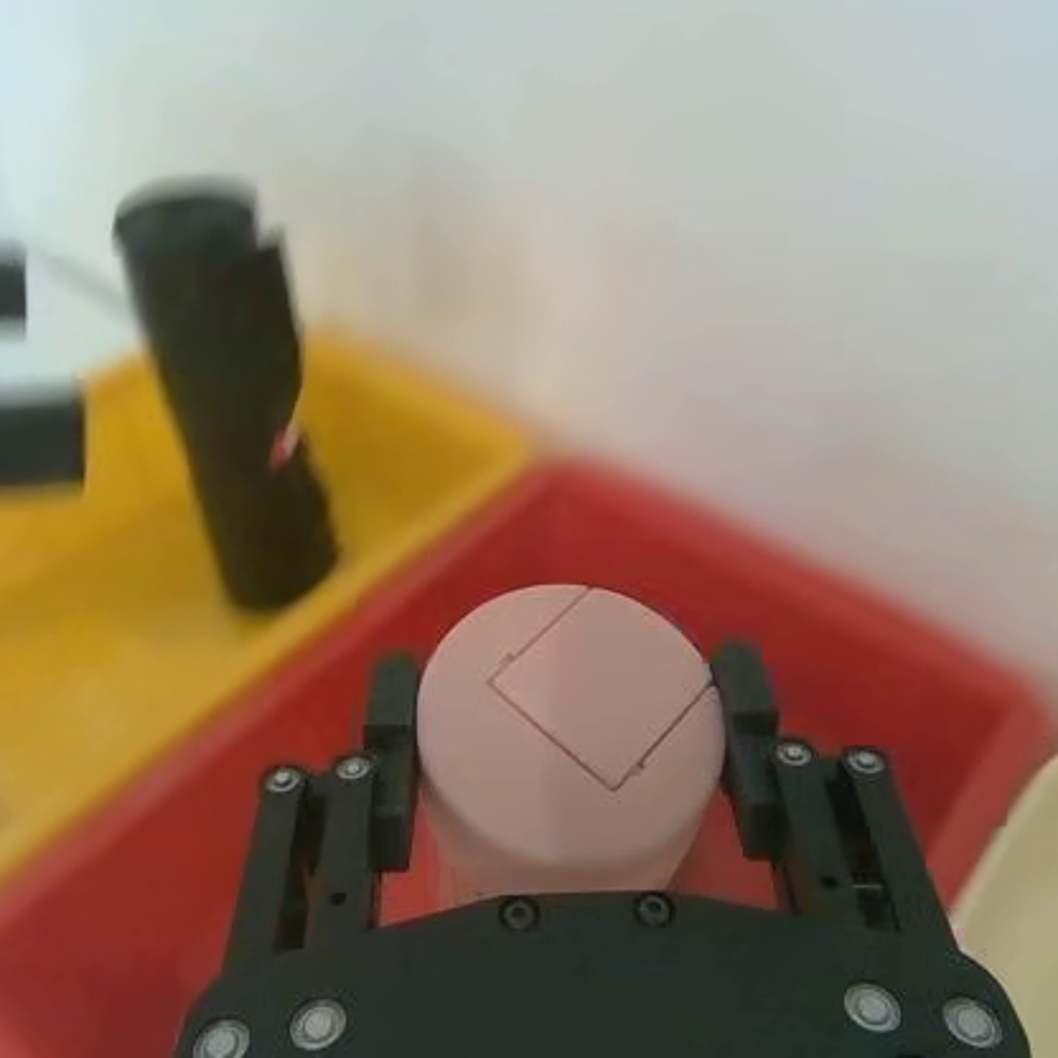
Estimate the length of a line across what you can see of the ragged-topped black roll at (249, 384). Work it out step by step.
Physical span ≈ 4.0 cm
Opposite edges: (170, 409), (301, 369)
Span in pixels = √((301 − 170)² + (409 − 369)²) = 137 px
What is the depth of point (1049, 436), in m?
0.278
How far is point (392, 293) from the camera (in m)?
0.414
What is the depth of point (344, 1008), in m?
0.100
